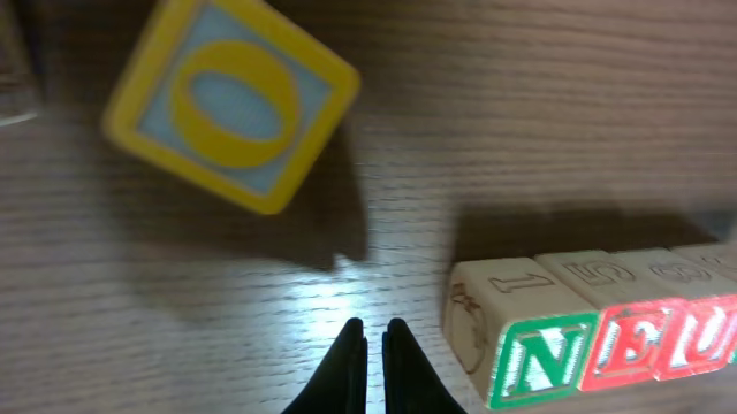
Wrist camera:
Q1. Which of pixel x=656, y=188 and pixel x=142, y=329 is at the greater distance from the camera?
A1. pixel x=656, y=188

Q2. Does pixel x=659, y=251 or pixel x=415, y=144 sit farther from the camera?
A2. pixel x=659, y=251

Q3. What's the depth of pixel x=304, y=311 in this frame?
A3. 11.0 cm

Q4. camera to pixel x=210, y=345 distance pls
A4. 10.6 cm

